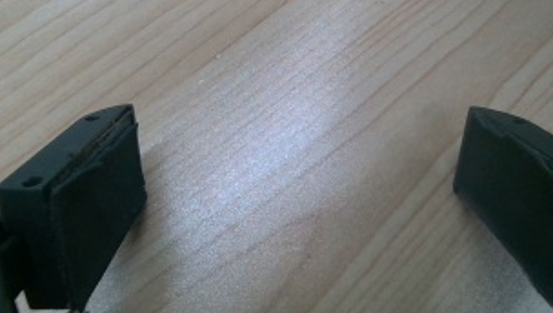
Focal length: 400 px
**Question:** Please determine whether the point at x=104, y=77 is closer to the camera than the point at x=90, y=128.
Options: No | Yes
**Answer:** No

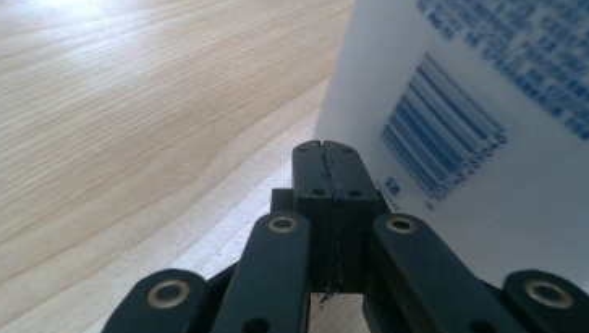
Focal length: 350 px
**Question:** Please determine whether the point at x=182, y=196 is closer to the camera than the point at x=136, y=33.
Options: No | Yes
**Answer:** Yes

